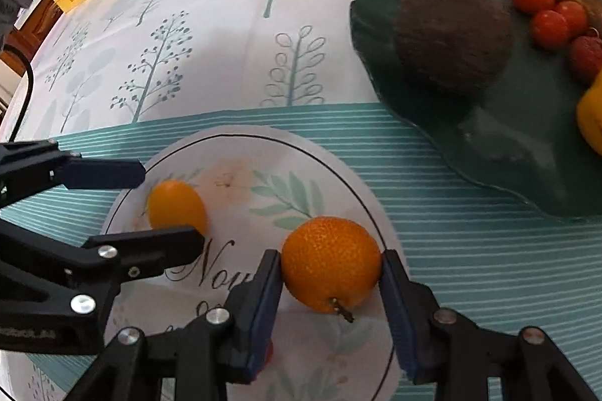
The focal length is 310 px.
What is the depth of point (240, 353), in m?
0.07
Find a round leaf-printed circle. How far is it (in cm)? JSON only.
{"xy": [278, 184], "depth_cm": 15.9}
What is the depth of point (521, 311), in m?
0.12
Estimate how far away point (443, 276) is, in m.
0.13
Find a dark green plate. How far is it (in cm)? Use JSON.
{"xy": [519, 144], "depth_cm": 13.6}
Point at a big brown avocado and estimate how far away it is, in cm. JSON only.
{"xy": [454, 33], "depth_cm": 11.2}
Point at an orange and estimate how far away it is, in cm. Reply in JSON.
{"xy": [330, 262], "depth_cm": 10.3}
